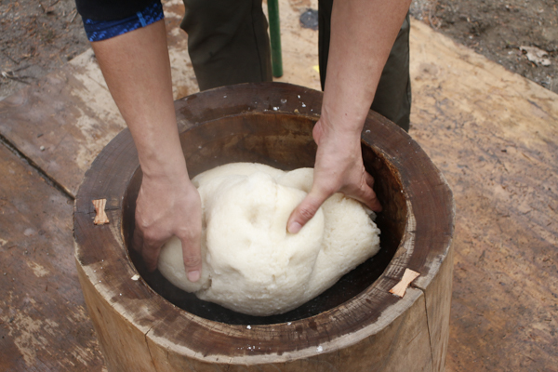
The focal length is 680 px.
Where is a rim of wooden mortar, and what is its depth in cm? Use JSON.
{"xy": [278, 334], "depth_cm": 87.7}
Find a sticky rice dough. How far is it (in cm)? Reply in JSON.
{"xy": [266, 241], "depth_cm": 98.8}
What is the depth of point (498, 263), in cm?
135.1
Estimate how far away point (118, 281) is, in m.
0.935
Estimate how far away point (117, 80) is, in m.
0.935
